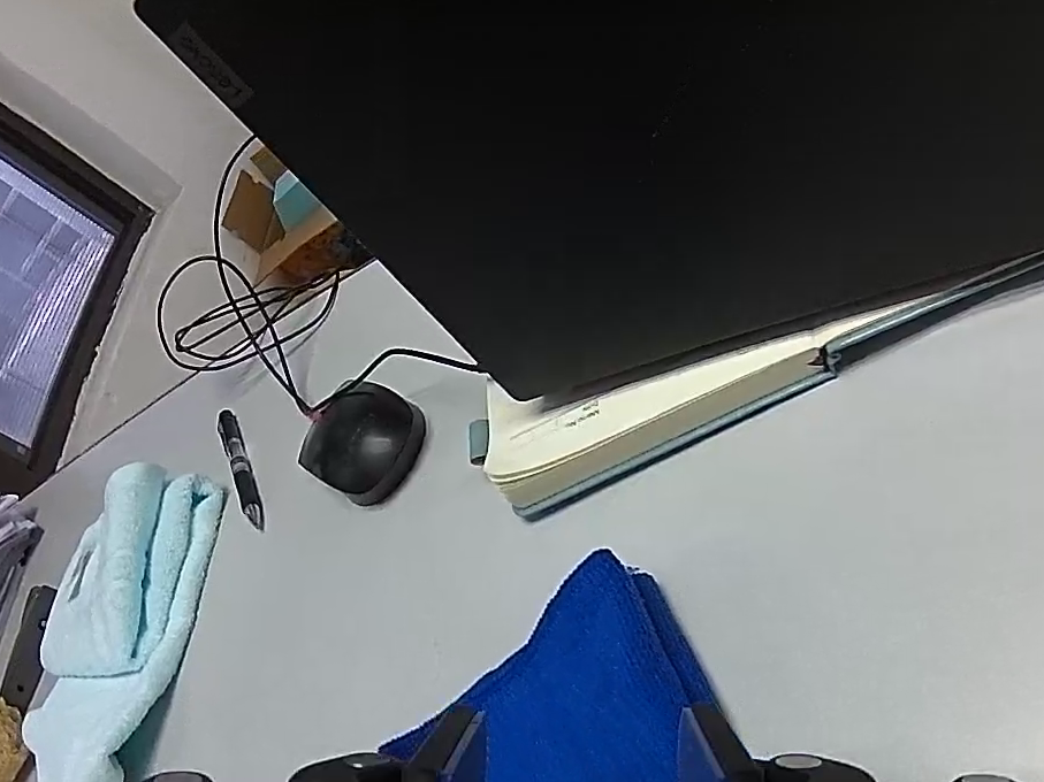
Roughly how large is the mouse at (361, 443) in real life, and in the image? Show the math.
Actual size ≈ 6.1 cm
Endpoints: (332, 487), (396, 392)
Size in the image = √((396 − 332)² + (487 − 392)²) = 115 px
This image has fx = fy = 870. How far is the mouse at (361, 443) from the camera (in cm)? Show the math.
Distance = focal length × actual size ÷ size in the image = 870 × 6.1 ÷ 115 = 46.1 cm
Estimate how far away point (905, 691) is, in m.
0.247
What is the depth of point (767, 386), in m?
0.315
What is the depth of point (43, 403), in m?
1.317
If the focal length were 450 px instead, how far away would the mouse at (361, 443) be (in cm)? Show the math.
Distance = focal length × actual size ÷ size in the image = 450 × 6.1 ÷ 115 = 23.9 cm
